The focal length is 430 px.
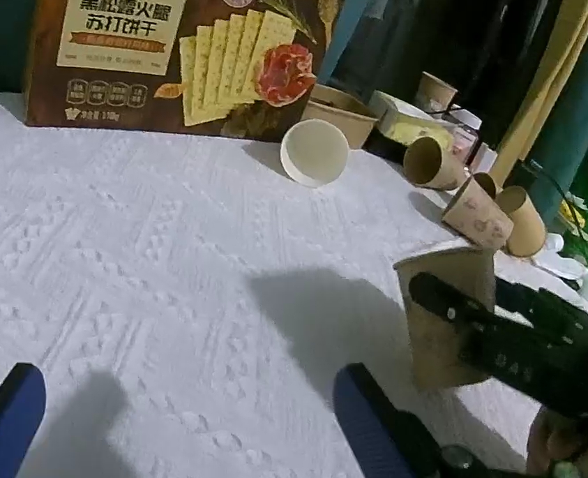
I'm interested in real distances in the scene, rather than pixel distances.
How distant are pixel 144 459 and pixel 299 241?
0.766 feet

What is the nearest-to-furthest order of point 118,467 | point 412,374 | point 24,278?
point 118,467 < point 24,278 < point 412,374

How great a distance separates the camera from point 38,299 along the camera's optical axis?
0.655 feet

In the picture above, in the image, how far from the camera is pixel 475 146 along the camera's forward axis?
30.19 inches

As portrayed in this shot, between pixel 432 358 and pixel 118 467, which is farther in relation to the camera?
pixel 432 358

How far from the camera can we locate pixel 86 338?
0.197 meters

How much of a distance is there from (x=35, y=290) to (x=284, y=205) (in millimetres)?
250

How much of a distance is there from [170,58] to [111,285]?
25.7 cm

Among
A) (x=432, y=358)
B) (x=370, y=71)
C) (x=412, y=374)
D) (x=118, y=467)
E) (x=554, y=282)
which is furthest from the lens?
(x=370, y=71)

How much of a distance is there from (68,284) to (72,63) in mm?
231

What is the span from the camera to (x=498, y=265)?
1.717 feet

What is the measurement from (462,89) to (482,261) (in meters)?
1.138

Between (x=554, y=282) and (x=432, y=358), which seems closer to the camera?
(x=432, y=358)

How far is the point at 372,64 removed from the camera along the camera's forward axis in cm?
138.5

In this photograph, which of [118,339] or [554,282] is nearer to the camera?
[118,339]

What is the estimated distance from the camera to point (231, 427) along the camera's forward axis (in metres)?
0.196

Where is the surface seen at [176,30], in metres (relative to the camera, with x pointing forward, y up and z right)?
(0.369, 0.204, -0.104)

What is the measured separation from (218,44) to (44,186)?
23.3 cm

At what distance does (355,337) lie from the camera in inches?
11.61

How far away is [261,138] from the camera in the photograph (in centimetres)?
52.0

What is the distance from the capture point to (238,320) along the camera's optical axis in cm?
25.9

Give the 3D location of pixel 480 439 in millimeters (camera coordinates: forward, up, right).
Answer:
(264, -137, 143)

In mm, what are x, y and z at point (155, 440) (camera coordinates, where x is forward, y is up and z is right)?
(171, -92, -59)
